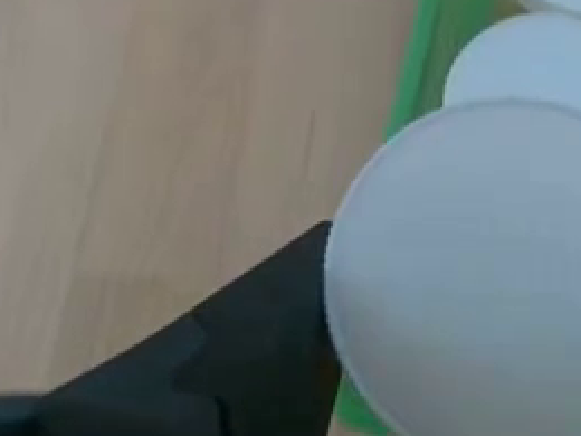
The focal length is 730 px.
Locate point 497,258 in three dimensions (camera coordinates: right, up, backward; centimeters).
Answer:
(2.5, -0.5, -8.5)

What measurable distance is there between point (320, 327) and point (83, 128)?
0.172 m

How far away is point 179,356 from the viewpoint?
0.072 m

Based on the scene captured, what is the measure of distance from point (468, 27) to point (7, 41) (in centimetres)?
17.0

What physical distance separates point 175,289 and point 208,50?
0.082 metres

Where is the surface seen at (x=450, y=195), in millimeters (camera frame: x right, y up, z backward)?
(20, 3, -88)

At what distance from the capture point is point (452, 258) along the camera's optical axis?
0.086m

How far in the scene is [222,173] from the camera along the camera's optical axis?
23.3 cm

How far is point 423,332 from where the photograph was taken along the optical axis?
85 mm

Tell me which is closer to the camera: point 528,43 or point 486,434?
point 486,434

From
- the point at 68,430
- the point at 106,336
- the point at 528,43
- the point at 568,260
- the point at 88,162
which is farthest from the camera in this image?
the point at 88,162

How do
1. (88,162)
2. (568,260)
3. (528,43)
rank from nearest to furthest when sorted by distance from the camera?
(568,260) → (528,43) → (88,162)

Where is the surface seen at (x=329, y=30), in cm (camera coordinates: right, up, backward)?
(1.4, 6.4, -24.4)

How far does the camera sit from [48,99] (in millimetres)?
254

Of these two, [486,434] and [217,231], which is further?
[217,231]

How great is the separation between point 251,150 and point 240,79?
0.088ft

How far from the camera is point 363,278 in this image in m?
0.089

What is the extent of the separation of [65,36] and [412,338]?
0.695 ft

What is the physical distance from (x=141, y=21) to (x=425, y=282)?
0.654 feet

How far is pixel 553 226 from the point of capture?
0.084 m

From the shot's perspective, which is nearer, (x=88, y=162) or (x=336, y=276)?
(x=336, y=276)

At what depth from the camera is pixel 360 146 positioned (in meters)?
0.228

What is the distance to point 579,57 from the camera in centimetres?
15.1
